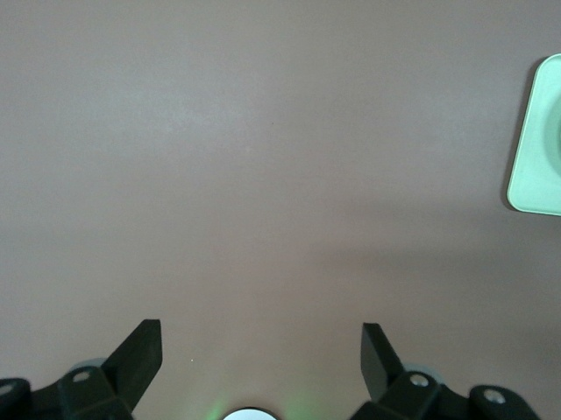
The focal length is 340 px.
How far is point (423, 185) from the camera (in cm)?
60.8
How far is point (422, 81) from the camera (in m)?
0.579
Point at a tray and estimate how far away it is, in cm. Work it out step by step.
Location: (535, 148)
Opposite edges: (533, 78), (533, 213)
Size in pixels = 213 - 78 = 135 px
Real size ≈ 23.1 cm
Depth = focal length · real size / size in pixels = 340 · 23.1 / 135 = 58.2 cm
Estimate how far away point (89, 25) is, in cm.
57.9
